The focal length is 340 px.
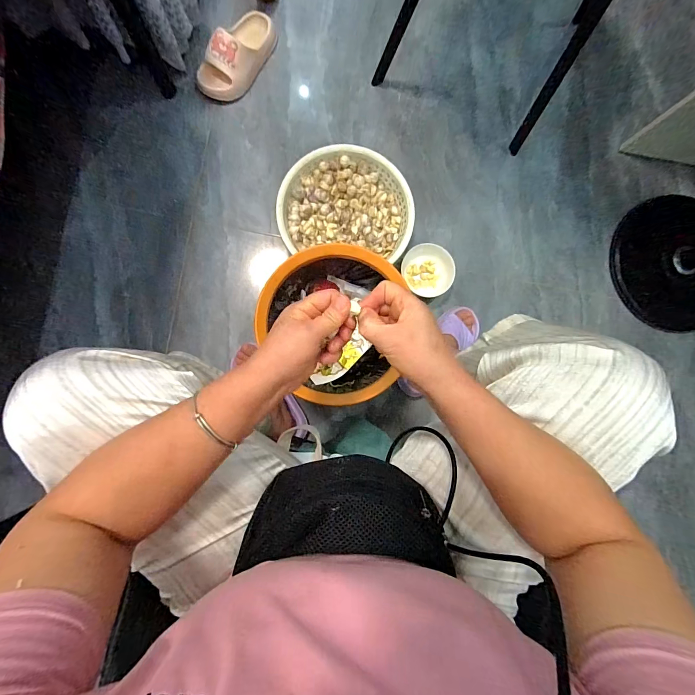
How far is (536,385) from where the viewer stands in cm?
38.0

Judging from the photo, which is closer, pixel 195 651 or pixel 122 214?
pixel 195 651

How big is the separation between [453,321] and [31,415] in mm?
737

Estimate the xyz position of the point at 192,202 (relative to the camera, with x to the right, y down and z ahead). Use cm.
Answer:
(-37.0, -34.5, 81.8)

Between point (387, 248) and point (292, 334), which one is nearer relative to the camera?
point (292, 334)

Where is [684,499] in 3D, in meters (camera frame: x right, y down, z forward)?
(0.852, 0.385, 0.868)

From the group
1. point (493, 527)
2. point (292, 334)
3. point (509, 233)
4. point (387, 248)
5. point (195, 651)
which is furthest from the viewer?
point (509, 233)

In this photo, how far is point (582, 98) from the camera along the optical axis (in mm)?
851

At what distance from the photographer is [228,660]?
19.5 centimetres

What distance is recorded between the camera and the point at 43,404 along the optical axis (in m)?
0.322

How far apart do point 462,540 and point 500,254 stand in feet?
2.276

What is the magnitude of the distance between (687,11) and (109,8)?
4.412 feet

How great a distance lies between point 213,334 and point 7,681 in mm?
706

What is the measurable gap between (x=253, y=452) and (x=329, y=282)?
36.0 centimetres

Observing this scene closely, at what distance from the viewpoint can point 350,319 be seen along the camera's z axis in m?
0.355

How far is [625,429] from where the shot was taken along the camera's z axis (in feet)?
1.075

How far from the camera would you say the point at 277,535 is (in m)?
0.417

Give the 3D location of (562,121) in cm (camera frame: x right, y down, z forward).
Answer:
(53.5, -56.3, 85.4)

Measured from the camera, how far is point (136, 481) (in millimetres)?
293

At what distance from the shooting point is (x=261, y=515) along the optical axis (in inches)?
16.40

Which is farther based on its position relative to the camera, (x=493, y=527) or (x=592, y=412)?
(x=493, y=527)

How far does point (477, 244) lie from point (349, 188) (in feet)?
1.133

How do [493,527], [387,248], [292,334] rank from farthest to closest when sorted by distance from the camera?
[387,248] > [493,527] > [292,334]
